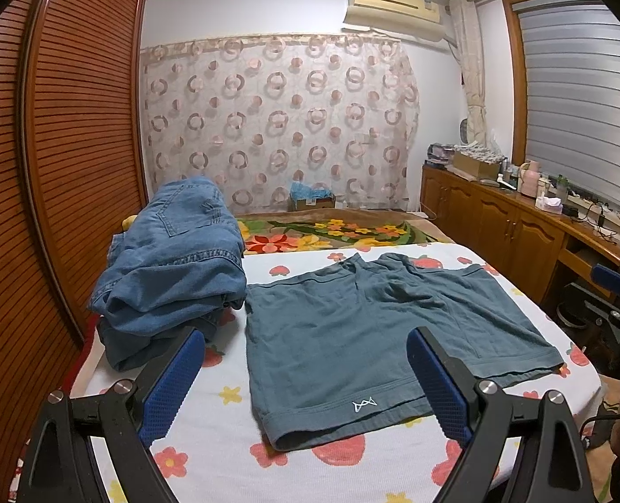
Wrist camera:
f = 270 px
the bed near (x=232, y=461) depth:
7 inches
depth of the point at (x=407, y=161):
86 inches
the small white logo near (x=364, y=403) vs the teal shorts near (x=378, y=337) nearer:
the small white logo
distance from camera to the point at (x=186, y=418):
8 inches
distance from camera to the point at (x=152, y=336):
11 inches
